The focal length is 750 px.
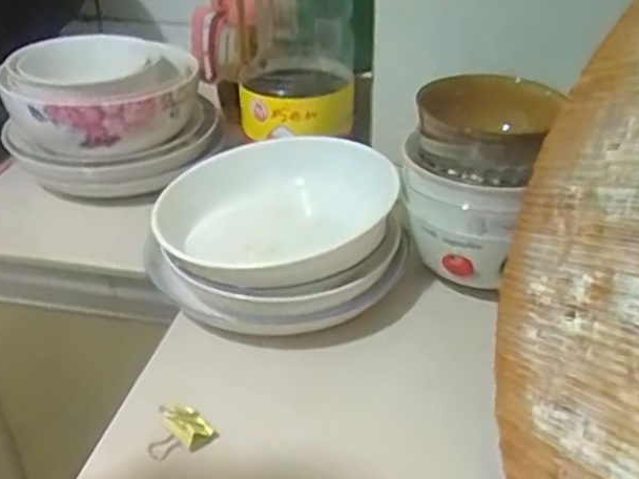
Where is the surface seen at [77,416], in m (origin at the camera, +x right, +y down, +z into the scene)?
(-0.270, 0.198, 0.852)

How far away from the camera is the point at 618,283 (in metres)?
0.398

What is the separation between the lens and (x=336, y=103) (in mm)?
700

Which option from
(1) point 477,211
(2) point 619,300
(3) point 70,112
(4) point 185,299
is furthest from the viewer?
(3) point 70,112

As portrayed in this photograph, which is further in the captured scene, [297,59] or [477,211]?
[297,59]

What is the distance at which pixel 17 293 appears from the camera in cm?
75.9

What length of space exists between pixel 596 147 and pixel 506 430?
18.1cm

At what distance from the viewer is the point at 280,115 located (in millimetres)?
707

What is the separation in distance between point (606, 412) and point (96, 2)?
100.1 centimetres

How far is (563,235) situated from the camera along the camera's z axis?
1.471ft

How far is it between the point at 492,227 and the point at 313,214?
0.177 metres

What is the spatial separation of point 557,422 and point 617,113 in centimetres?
18.1

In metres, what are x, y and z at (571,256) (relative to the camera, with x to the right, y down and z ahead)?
(0.149, 0.010, 0.439)

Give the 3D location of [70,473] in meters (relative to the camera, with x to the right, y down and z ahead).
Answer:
(-0.285, 0.268, 0.874)

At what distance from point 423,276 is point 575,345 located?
9.49 inches

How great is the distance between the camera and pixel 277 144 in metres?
0.706

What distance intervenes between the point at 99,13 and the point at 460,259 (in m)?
0.791

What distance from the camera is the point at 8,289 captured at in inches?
29.98

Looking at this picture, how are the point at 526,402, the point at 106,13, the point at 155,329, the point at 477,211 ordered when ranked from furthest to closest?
the point at 106,13, the point at 155,329, the point at 477,211, the point at 526,402

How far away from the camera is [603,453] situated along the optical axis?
384 millimetres

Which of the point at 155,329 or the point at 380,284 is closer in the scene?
the point at 380,284

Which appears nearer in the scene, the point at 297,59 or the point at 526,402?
the point at 526,402

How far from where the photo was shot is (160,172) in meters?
0.754
